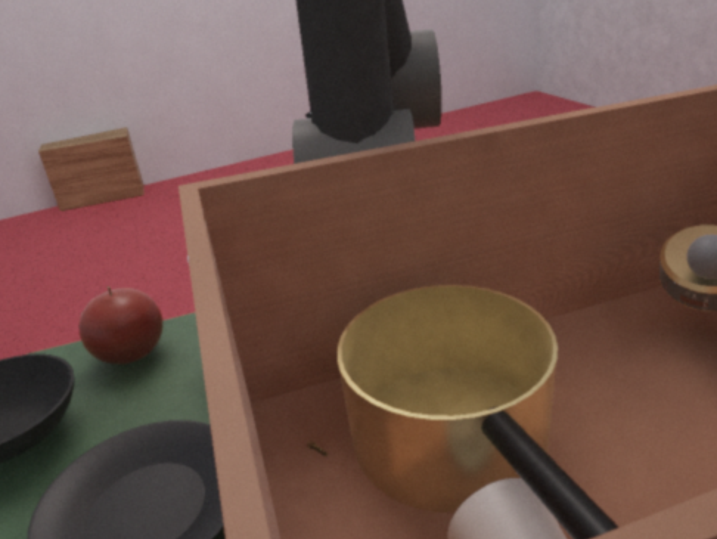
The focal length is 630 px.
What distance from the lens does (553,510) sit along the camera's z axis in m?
0.338

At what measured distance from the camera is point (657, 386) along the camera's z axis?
1.816 feet

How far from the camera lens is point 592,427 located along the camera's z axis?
0.520 meters

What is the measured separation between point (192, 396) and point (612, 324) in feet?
1.410

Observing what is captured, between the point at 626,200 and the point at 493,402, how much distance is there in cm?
24.9

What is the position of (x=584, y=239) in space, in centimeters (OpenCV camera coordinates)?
(23.1, -3.0, 62.6)

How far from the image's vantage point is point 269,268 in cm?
53.9

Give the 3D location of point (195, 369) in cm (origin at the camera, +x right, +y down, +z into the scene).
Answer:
(-16.6, 10.3, 65.7)

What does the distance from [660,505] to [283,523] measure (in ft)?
0.908

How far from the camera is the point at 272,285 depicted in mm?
547

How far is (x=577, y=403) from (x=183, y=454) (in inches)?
13.49

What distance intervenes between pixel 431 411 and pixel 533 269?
0.181 m

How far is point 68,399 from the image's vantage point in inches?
22.80

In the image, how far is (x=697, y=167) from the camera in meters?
0.626

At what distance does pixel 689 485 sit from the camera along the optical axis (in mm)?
460

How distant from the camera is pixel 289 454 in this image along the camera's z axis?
0.536 m

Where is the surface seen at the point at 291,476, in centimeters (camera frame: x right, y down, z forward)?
(-5.4, 16.7, 51.5)
